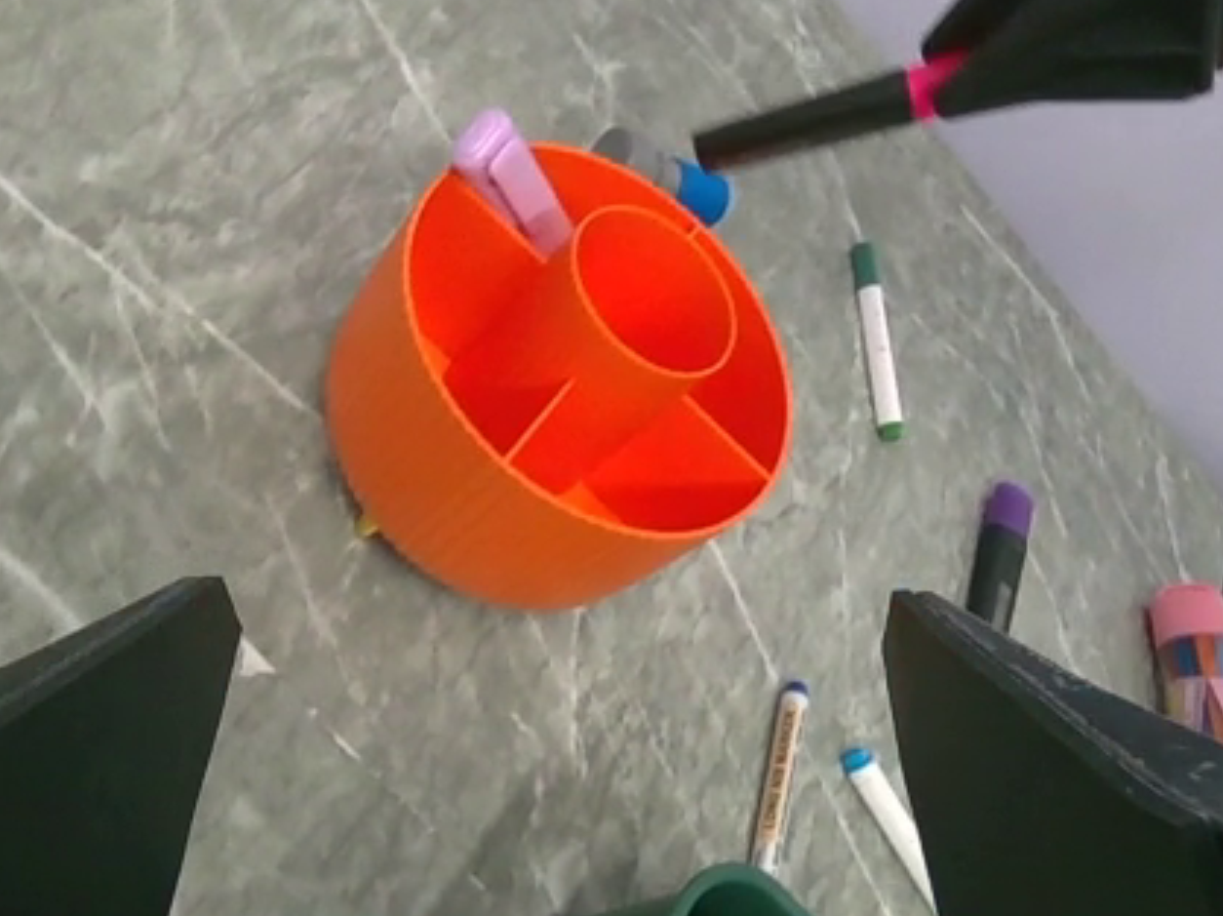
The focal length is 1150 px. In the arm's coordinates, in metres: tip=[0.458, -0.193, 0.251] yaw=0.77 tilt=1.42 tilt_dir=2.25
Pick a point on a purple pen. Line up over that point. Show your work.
Purple pen: pixel (513, 177)
Spot straight below the gripper: (128, 873)
Offset right in the picture ≈ 0.050 m
Offset up in the picture ≈ 0.202 m
Picture right, in the arm's axes = (cos(yaw), sin(yaw)) = (cos(0.77), sin(0.77)) = (0.718, 0.696)
Picture up, in the arm's axes = (-sin(yaw), cos(yaw)) = (-0.696, 0.718)
Move = offset right × picture right + offset up × picture up = 0.050 × (0.718, 0.696) + 0.202 × (-0.696, 0.718) = (-0.105, 0.180) m
New position = tip + move = (0.458, -0.193) + (-0.105, 0.180) = (0.353, -0.013) m
Length of the move = √((-0.105)² + 0.180²) = 0.208 m
Lined up before moving (within 0.02 m)? 0.208 ≥ 0.02, so no
